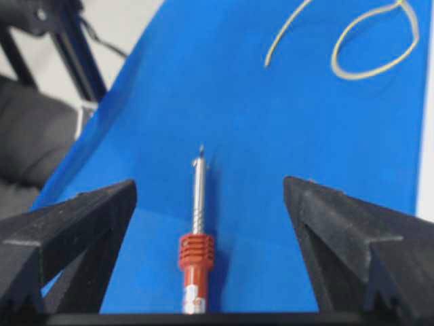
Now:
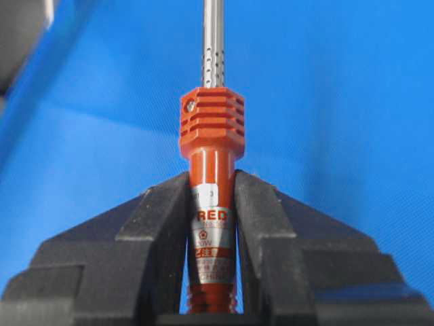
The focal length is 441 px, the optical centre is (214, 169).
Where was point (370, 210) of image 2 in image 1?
[293, 277]
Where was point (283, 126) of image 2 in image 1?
[240, 218]
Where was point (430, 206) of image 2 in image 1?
hidden
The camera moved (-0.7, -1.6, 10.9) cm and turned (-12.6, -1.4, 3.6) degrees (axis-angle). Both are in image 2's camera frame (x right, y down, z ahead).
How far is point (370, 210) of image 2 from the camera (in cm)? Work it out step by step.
In image 1: (293, 277)
Lens distortion: small
With the camera's turn undone = (293, 277) rotated by (12.6, 1.4, -3.6) degrees = (305, 173)
Disparity in x = 305 - 370 = -65 px
Pixels from centre = 305 - 214 = 91 px
Depth = (focal length * move right - pixels from centre * move ahead) / disparity = (441 * (-0.7) - 91 * 10.9) / (-65) = (-308.7 - 991.9) / (-65) = -1300.6 / (-65) = 20.0 cm
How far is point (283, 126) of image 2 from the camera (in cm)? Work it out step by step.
In image 1: (240, 218)
Lens distortion: small
With the camera's turn undone = (240, 218) rotated by (12.6, 1.4, -3.6) degrees = (251, 119)
Disparity in x = 251 - 283 = -32 px
Pixels from centre = 251 - 214 = 37 px
Depth = (focal length * move right - pixels from centre * move ahead) / disparity = (441 * (-0.7) - 37 * 10.9) / (-32) = (-308.7 - 403.3) / (-32) = -712 / (-32) = 22.2 cm
